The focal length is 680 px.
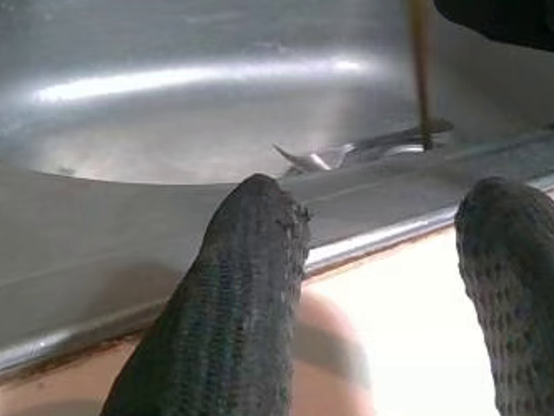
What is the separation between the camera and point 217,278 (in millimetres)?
74

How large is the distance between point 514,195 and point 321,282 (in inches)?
2.16

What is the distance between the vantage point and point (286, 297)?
3.10 inches

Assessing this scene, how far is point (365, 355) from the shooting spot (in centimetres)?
12.3

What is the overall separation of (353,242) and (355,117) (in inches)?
16.86

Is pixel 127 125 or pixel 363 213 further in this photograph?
pixel 127 125

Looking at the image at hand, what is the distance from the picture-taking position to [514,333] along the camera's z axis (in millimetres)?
76

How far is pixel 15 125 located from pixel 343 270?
1.262 ft

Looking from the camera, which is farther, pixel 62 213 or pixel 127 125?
pixel 127 125

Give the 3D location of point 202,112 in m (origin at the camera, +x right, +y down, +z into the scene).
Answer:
(-0.058, -0.075, 0.526)

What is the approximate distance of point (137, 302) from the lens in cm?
11.9

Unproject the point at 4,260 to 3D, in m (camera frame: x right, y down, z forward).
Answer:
(-0.050, 0.010, 0.128)

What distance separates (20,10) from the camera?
44.6 centimetres

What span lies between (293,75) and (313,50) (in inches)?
1.23

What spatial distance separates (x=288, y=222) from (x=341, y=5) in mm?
511

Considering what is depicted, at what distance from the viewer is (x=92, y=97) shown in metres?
0.500

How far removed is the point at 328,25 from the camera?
0.574 metres

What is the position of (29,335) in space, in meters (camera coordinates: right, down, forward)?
(-0.039, 0.020, 0.111)

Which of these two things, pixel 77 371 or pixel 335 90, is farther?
pixel 335 90

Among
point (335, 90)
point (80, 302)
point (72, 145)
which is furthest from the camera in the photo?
point (335, 90)

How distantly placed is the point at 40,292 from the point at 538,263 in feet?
0.278

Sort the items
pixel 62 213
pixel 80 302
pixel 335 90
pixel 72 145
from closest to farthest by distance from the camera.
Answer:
pixel 80 302, pixel 62 213, pixel 72 145, pixel 335 90

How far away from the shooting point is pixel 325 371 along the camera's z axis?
11.9cm
